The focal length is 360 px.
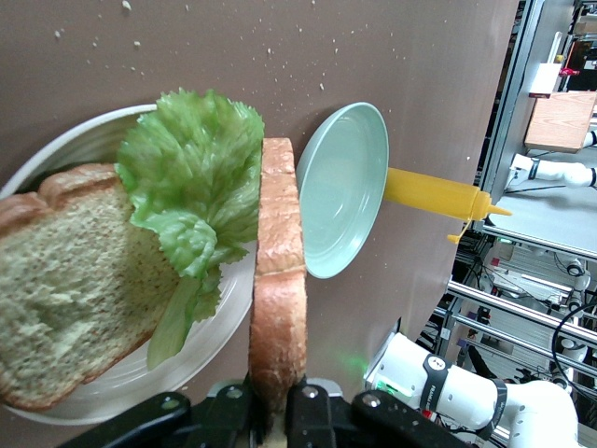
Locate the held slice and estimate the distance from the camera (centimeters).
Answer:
[278, 279], 12.1 centimeters

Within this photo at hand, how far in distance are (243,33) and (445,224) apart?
0.975 meters

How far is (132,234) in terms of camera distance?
0.632ft

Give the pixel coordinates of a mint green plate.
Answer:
(340,187)

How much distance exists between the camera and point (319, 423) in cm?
9.4

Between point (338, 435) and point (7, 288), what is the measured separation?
13.8 centimetres

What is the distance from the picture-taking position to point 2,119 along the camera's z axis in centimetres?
16.2

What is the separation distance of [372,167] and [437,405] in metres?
0.618

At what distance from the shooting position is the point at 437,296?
1.380 metres

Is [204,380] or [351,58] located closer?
[204,380]

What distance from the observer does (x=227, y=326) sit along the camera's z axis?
1.011 ft

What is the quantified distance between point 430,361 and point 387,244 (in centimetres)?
35.6

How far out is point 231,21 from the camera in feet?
0.813

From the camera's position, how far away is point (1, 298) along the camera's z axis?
14.2 cm

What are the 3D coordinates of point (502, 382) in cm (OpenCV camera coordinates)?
(46.1, 35.4, 82.2)

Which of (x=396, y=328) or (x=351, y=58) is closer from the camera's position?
(x=351, y=58)

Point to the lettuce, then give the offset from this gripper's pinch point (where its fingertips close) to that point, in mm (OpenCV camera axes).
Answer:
[190, 187], offset (-52, -85, 39)

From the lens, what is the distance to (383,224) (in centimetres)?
62.4

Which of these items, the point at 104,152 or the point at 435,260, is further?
the point at 435,260

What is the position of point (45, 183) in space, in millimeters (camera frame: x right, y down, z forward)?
(-114, -20, 159)
